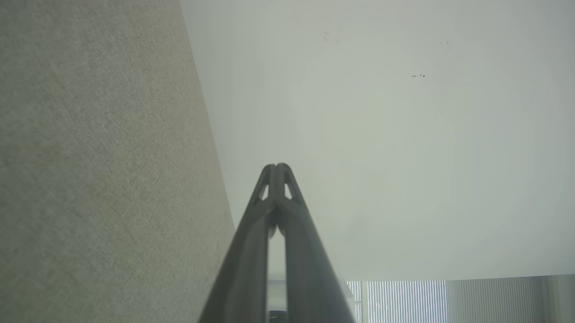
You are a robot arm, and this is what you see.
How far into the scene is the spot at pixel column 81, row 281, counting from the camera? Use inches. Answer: Around 5.4 inches.
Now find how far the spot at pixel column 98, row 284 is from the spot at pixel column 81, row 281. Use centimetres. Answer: It comes to 1.6 centimetres.
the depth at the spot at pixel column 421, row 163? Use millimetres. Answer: Roughly 674 millimetres from the viewpoint.
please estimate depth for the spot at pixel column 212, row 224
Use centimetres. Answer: 35.1 centimetres.
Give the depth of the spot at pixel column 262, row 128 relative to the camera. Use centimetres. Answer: Around 67.0 centimetres.
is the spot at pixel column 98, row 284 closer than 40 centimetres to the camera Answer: yes
